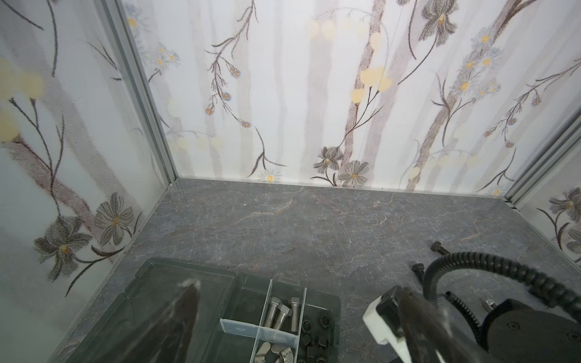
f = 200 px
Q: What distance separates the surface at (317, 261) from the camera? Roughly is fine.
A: 47 cm
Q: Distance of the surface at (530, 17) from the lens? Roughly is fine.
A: 46 cm
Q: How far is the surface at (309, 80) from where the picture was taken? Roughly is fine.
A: 52 cm
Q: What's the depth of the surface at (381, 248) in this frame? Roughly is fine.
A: 51 cm
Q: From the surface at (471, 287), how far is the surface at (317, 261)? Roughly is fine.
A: 35 cm
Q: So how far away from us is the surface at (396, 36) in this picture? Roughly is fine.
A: 48 cm
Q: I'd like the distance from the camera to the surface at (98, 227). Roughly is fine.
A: 43 cm
